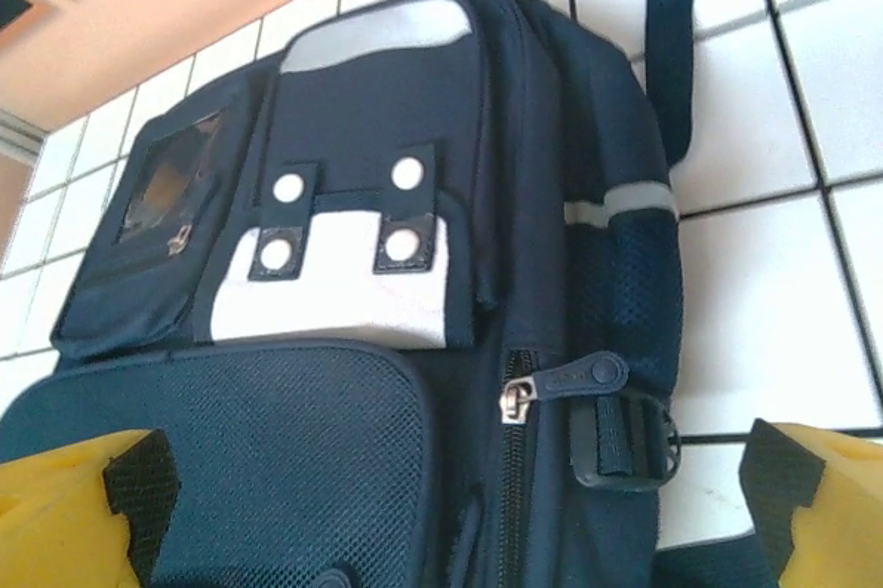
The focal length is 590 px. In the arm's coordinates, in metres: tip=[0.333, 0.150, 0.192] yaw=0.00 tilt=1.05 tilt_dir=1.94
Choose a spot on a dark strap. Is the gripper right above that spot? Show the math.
Dark strap: pixel (670, 37)
Where the gripper would land: (700, 507)
Offset right in the image ≈ 0.033 m (as if seen from straight overhead; perspective puts the point's pixel left of the landing spot)
Offset up in the image ≈ 0.227 m
Image right, in the arm's axes = (cos(yaw), sin(yaw)) = (cos(0.00), sin(0.00)) = (1.000, 0.000)
Image up, in the arm's axes = (-sin(yaw), cos(yaw)) = (0.000, 1.000)
Move = offset right * image right + offset up * image up = 0.033 * (1.000, 0.000) + 0.227 * (0.000, 1.000) = (0.033, 0.227) m
New position = tip + move = (0.333, 0.150) + (0.033, 0.227) = (0.366, 0.377) m
Length of the move = sqrt(0.033^2 + 0.227^2) = 0.229 m
Lined up (within 0.02 m)? 0.229 >= 0.02, so no
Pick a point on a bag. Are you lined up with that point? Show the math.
Bag: pixel (406, 363)
Where the gripper would land: (700, 507)
Offset right in the image ≈ -0.069 m
Offset up in the image ≈ 0.045 m
Image right, in the arm's axes = (cos(yaw), sin(yaw)) = (cos(0.00), sin(0.00)) = (1.000, 0.000)
Image up, in the arm's axes = (-sin(yaw), cos(yaw)) = (0.000, 1.000)
Move = offset right * image right + offset up * image up = -0.069 * (1.000, 0.000) + 0.045 * (0.000, 1.000) = (-0.069, 0.045) m
New position = tip + move = (0.333, 0.150) + (-0.069, 0.045) = (0.264, 0.195) m
Length of the move = sqrt((-0.069)^2 + 0.045^2) = 0.082 m
Lined up (within 0.02 m)? 0.082 >= 0.02, so no
